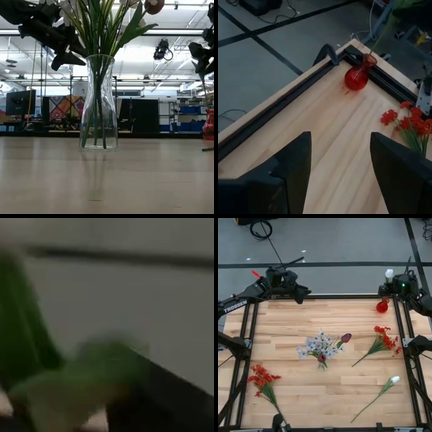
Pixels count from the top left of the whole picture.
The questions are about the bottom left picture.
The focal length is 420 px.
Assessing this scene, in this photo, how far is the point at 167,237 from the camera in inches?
69.64

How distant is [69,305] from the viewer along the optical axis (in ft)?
4.98

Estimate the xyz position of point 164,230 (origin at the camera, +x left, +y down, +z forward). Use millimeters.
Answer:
(-229, -393, 1796)

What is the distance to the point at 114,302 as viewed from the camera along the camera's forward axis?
1.54 metres

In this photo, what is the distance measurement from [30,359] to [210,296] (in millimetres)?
1553

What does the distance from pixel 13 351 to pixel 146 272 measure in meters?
1.58

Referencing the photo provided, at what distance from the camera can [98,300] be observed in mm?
1544

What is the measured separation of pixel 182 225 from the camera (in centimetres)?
182.5

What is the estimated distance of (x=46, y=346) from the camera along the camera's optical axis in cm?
8.8

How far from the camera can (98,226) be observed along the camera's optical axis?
1787mm

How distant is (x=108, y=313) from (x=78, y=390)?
56.24 inches

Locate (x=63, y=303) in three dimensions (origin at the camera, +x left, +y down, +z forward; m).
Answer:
(0.161, -0.079, 1.524)

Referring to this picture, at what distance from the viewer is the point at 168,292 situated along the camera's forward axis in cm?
158.8

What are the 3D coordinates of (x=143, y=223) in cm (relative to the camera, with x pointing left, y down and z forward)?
(-14.4, -42.8, 181.3)

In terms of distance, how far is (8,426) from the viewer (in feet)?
1.10
